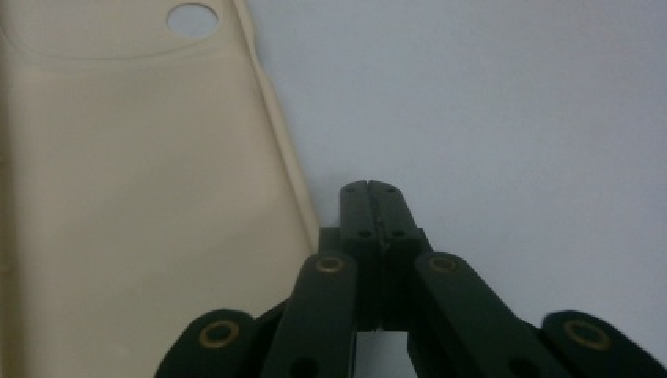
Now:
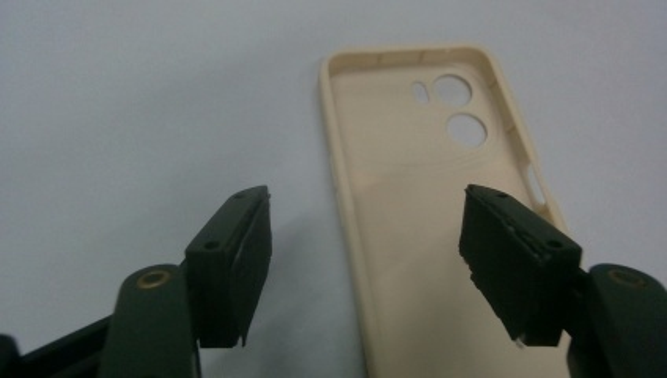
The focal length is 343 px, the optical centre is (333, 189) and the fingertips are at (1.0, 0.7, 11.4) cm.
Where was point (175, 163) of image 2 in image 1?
out of view
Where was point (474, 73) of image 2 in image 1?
out of view
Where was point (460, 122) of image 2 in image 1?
[186, 11]
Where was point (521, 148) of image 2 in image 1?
[243, 33]
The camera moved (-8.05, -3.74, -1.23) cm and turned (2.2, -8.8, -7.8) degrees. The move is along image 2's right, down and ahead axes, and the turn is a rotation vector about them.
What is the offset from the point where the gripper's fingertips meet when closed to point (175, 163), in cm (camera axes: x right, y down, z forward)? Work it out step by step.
Same point in image 1: out of view, so can't triangulate
Depth ≈ 13.2 cm
Right of the camera = (x - centre x) · depth / focal length = (175 - 333) · 13.2 / 343 = -6.1 cm
Down from the camera = (y - centre y) · depth / focal length = (163 - 189) · 13.2 / 343 = -1.0 cm
Offset = (right, down, depth) - fingertips = (-6.1, -1.0, 13.2) - (1.0, 0.7, 11.4) = (-7.1, -1.7, 1.8) cm
Is that point where the fingertips would close? no
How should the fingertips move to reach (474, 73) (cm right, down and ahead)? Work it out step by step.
Same point in image 1: out of view, so can't triangulate
Depth ≈ 16.3 cm
Right of the camera = (x - centre x) · depth / focal length = (474 - 333) · 16.3 / 343 = 6.7 cm
Down from the camera = (y - centre y) · depth / focal length = (73 - 189) · 16.3 / 343 = -5.5 cm
Offset = (right, down, depth) - fingertips = (6.7, -5.5, 16.3) - (1.0, 0.7, 11.4) = (5.7, -6.2, 4.9) cm
Is that point where the fingertips would close? no
